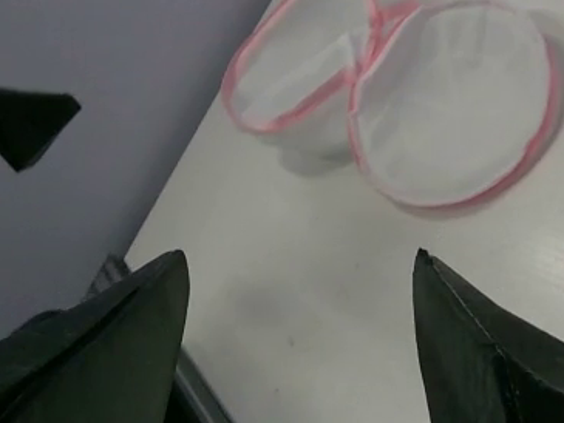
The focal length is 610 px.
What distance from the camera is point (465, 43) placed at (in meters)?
0.455

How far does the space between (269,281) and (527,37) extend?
300 mm

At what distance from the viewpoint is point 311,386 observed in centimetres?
46.4

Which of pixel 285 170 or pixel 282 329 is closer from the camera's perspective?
pixel 282 329

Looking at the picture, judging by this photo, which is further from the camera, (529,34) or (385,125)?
(385,125)

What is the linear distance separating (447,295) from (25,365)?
7.0cm

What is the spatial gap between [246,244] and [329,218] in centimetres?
11.8

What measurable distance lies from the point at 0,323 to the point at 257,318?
1.464ft

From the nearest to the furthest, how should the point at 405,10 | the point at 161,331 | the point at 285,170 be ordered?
the point at 161,331 < the point at 405,10 < the point at 285,170

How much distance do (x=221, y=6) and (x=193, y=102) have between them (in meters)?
0.138

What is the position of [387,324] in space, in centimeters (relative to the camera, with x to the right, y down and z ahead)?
(7.5, 8.0, 43.0)

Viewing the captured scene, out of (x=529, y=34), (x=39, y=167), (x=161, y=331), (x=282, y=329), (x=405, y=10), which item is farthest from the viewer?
(x=39, y=167)

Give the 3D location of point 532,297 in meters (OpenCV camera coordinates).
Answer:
(0.147, 0.050, 0.350)

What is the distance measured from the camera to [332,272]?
497 millimetres

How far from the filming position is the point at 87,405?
0.089 meters

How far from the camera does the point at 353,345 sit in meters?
0.448

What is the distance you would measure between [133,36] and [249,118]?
12.58 inches

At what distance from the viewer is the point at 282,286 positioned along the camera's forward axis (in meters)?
0.544

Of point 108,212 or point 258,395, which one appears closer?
point 258,395

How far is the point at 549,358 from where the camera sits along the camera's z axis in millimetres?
81

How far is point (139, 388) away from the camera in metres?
0.112

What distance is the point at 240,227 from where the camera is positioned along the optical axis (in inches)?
25.27

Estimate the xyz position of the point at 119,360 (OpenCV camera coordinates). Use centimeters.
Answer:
(-2.6, 2.4, 10.2)
